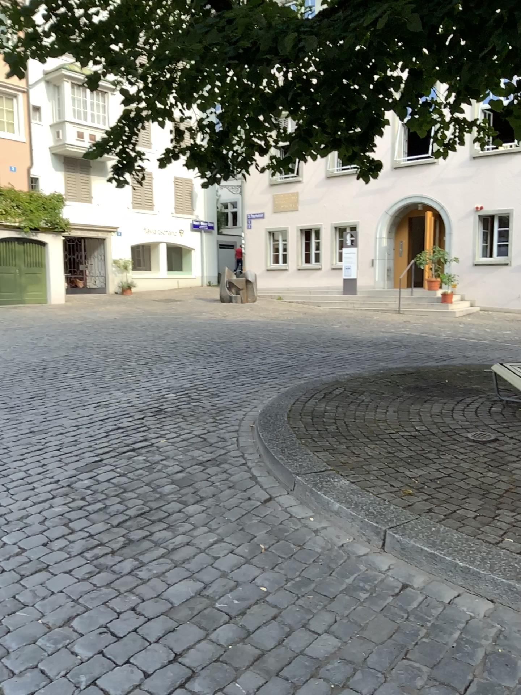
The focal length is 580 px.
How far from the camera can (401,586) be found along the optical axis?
98.7 inches

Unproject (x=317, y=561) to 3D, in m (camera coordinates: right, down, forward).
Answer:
(0.26, 1.03, 2.73)

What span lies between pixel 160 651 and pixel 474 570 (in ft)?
4.50

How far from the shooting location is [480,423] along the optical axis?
4703mm

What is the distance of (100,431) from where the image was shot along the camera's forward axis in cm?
480

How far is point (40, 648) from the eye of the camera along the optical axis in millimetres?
2176

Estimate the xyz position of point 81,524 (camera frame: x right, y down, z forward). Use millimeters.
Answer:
(-996, 986, 3188)

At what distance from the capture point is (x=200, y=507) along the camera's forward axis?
3379 millimetres

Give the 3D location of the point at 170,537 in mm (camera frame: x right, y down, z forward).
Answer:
(-473, 1002, 3010)

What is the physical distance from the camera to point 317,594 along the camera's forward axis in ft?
8.13

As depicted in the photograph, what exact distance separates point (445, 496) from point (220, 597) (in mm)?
1464

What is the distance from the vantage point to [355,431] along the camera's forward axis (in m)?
4.54

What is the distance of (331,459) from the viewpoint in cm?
392

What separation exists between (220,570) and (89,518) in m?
0.96

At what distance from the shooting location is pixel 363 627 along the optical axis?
2260 millimetres

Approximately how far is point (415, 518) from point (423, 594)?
0.56 metres
